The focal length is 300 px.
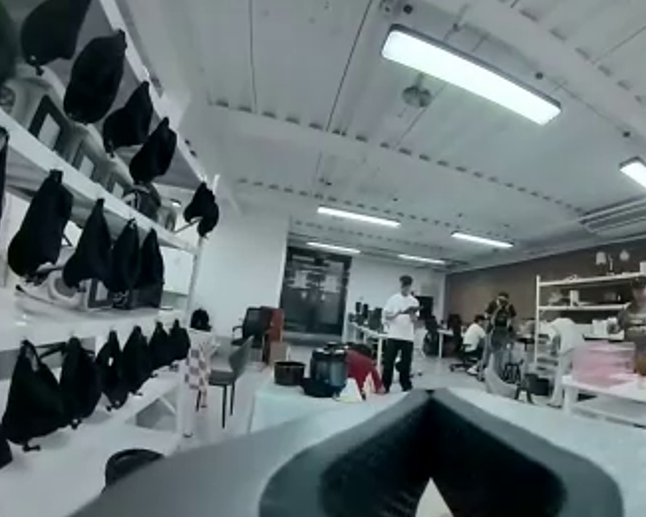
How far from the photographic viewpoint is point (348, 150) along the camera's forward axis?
285.7 cm

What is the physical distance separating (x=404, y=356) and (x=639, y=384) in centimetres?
292.0

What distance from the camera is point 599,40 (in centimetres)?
90.5

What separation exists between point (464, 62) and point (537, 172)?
6.061 ft

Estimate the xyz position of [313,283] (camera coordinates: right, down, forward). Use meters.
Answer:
(-0.171, 0.413, 5.117)

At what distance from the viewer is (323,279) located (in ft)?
16.783

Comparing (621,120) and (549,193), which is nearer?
(621,120)

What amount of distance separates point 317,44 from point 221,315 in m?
4.202

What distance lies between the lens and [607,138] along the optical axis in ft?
5.113

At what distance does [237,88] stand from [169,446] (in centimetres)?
265.4

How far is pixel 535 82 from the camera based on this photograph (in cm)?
142.7

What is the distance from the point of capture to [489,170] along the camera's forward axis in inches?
102.92

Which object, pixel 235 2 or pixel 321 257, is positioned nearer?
pixel 235 2

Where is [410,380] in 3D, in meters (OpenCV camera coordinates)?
(1.139, 1.727, 3.905)

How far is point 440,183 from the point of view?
3.106 metres

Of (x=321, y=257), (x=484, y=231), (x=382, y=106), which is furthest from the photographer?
(x=321, y=257)

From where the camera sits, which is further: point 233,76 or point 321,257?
point 321,257

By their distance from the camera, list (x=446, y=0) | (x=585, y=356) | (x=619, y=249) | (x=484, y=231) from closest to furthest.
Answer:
(x=446, y=0), (x=585, y=356), (x=619, y=249), (x=484, y=231)

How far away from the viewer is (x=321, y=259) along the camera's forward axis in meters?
5.161

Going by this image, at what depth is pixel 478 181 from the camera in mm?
2830

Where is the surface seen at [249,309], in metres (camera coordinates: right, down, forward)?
(-1.149, 0.778, 4.806)

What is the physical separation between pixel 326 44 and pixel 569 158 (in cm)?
225.4

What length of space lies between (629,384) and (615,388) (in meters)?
0.103
